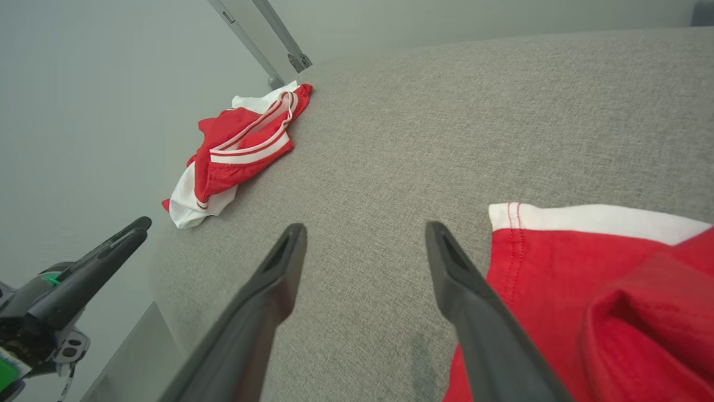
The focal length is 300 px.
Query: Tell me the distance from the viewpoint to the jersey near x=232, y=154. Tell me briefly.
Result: The jersey near x=232, y=154 lies at roughly 38 cm from the camera.
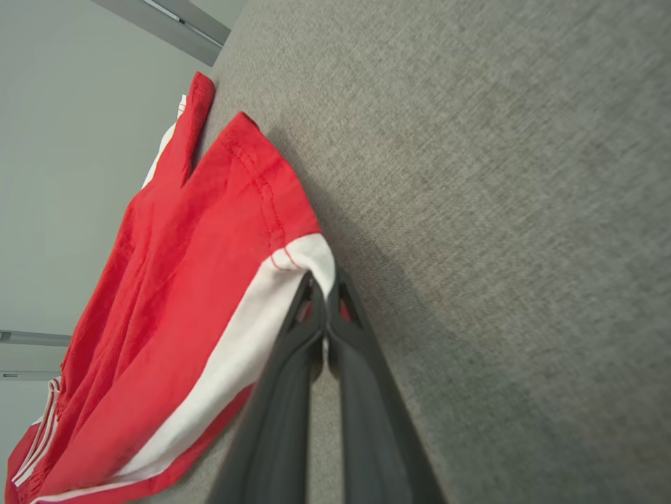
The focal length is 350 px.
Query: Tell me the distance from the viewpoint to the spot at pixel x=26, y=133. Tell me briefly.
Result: The spot at pixel x=26, y=133 lies at roughly 54 cm from the camera.
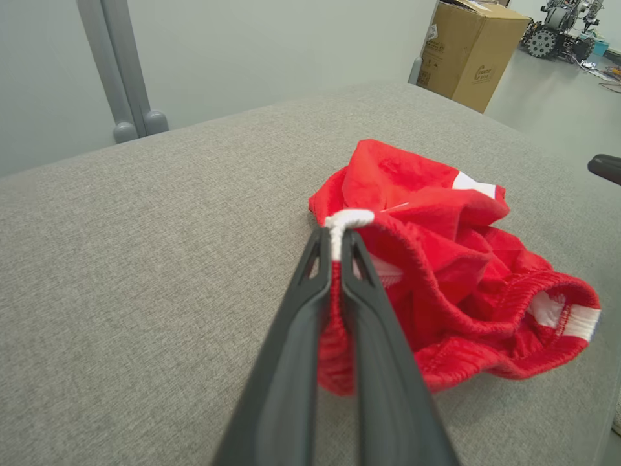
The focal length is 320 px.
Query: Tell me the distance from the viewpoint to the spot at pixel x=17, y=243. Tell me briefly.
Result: The spot at pixel x=17, y=243 lies at roughly 20 cm from the camera.
